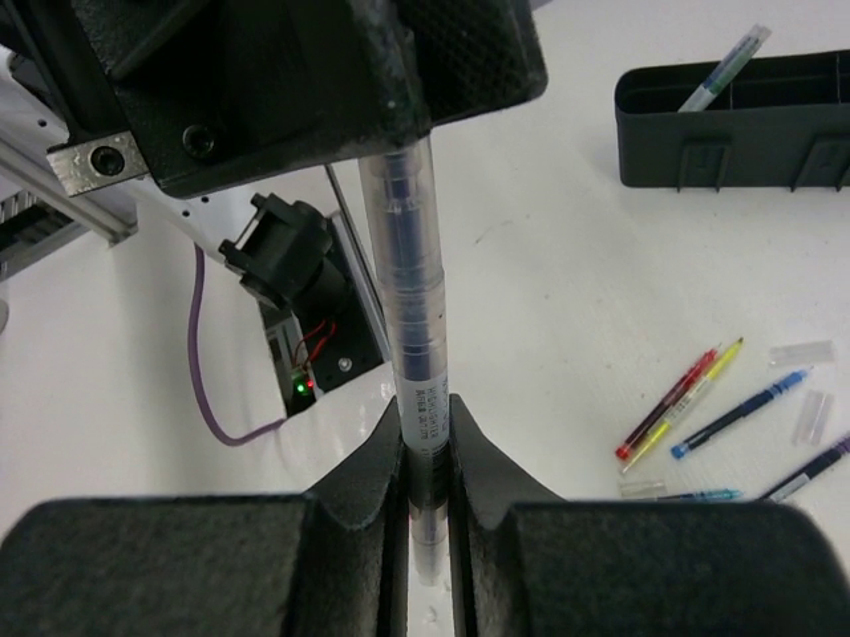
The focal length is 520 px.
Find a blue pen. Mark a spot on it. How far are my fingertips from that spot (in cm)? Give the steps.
Where the fingertips would meet: at (430, 389), depth ≈ 14.9 cm
Blue pen: at (744, 413), depth ≈ 39.3 cm
Ahead = object depth - fingertip depth = 39.3 - 14.9 = 24.4 cm
Right of the fingertips ≈ 23.6 cm
Down from the fingertips ≈ 4.8 cm
Total distance = √(ahead² + right² + down²) = √(24.4² + 23.6² + 4.8²) = 34.3 cm
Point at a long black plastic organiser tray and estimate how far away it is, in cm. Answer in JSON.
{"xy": [744, 147], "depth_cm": 42.1}
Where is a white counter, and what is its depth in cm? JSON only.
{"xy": [558, 266], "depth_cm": 49.5}
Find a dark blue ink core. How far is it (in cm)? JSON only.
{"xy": [409, 293], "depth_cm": 8.3}
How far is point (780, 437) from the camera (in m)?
0.385
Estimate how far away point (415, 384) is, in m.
0.097
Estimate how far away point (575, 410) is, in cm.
43.9
